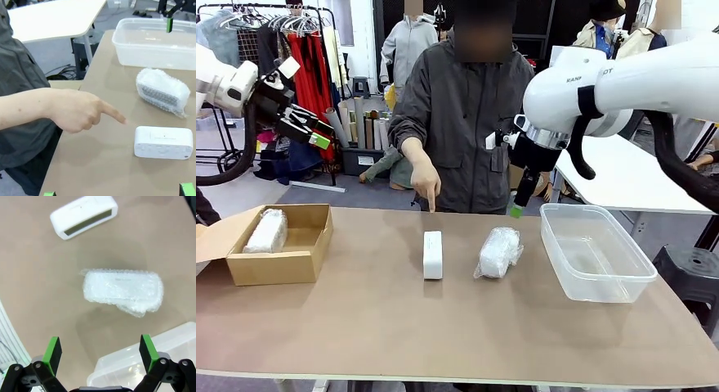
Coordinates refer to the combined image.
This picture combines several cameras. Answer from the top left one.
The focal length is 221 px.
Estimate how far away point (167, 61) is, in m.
0.706
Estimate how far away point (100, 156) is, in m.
0.555
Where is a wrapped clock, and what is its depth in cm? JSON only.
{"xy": [163, 90], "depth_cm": 57.2}
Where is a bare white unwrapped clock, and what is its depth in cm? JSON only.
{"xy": [163, 143], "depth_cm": 47.9}
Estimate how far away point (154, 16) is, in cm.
298.8
